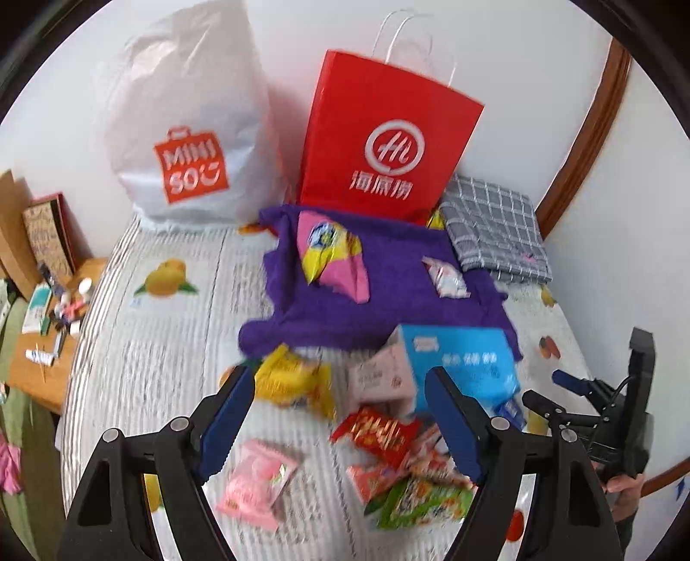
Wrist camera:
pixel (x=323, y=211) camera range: 37 centimetres
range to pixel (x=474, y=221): 44 centimetres
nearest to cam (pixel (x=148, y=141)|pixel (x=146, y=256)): Pixel (x=148, y=141)
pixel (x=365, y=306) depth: 32 centimetres
